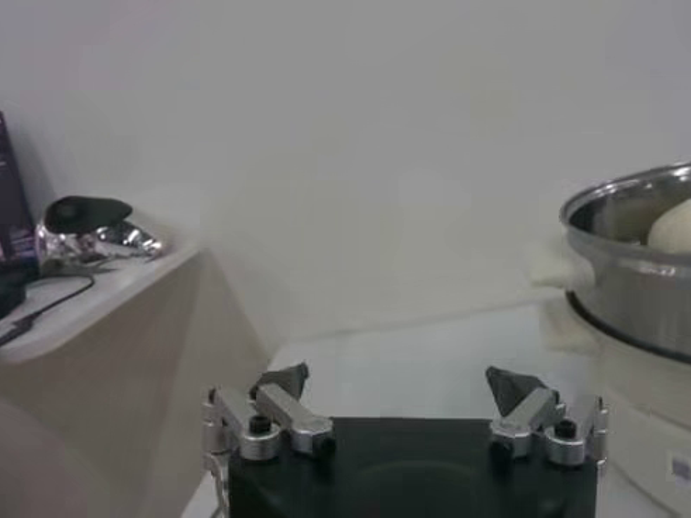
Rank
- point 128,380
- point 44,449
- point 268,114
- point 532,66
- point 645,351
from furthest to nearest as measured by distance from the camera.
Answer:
point 44,449 → point 128,380 → point 268,114 → point 532,66 → point 645,351

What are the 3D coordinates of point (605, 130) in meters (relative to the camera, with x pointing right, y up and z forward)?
(0.373, 0.185, 0.633)

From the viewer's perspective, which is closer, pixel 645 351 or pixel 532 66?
pixel 645 351

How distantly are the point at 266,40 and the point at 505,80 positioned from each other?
1.119 feet

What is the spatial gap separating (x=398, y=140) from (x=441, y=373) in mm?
336

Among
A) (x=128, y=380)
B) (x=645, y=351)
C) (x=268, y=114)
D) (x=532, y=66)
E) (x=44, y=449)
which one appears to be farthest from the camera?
(x=44, y=449)

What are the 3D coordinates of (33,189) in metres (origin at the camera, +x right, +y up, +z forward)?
(-0.494, 0.111, 0.770)

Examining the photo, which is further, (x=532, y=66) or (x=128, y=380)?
(x=128, y=380)

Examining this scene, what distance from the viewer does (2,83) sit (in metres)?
0.729

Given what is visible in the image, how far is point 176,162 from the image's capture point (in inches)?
28.70

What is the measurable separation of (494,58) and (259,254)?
0.456 metres

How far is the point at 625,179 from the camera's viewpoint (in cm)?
43.4

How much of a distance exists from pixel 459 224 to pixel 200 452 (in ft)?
2.102

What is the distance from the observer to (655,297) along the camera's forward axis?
27.3 cm

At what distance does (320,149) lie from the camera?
69.4 cm

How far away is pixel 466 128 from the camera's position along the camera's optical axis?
65.8cm

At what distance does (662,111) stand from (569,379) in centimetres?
40.6

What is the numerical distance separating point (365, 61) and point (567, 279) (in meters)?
0.455

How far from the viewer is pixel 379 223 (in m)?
0.715

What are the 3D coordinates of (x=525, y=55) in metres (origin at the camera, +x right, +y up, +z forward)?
(0.249, 0.281, 0.620)

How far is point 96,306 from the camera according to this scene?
52.6cm

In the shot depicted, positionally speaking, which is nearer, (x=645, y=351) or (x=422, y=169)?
(x=645, y=351)

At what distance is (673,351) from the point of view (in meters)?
0.274
